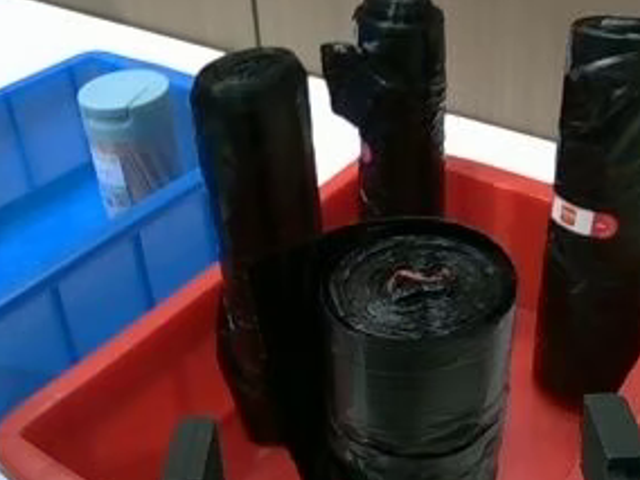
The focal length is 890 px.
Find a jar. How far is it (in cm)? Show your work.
Position in the image: (129, 136)
Endpoints: (91, 149), (174, 127)
Span in pixels = sqrt((174 - 91)**2 + (149 - 127)**2) = 86 px
Real span ~ 4.5 cm
Distance from the camera = focal length * real span / span in pixels = 890 * 4.5 / 86 = 46.6 cm
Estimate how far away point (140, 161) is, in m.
0.48
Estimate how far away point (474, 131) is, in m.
0.61
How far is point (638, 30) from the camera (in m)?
0.33
